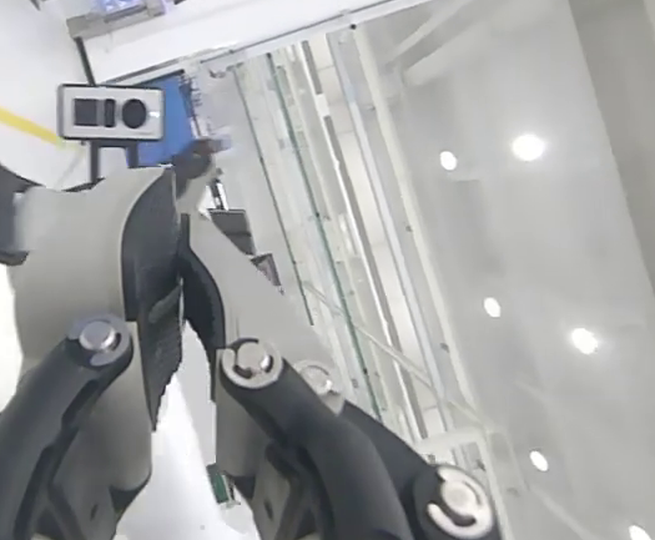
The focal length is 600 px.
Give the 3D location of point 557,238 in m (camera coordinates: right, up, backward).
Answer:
(1.516, 0.255, -4.429)

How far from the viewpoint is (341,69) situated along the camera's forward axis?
5.300 metres

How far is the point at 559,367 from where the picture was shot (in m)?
4.804

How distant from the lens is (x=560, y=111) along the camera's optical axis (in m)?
4.063

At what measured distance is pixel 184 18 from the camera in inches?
136.23

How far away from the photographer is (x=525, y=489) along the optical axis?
5.539 metres

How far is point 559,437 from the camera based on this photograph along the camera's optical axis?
5.047 meters

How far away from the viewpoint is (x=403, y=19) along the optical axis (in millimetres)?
4988

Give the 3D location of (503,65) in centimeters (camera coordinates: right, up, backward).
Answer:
(120.7, 149.2, -433.0)

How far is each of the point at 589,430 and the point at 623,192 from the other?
1.812 m

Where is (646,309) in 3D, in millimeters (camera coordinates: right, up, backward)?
(1830, -197, -4012)

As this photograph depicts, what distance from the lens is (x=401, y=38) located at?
5115 millimetres

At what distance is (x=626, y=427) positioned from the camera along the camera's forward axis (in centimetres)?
443.4
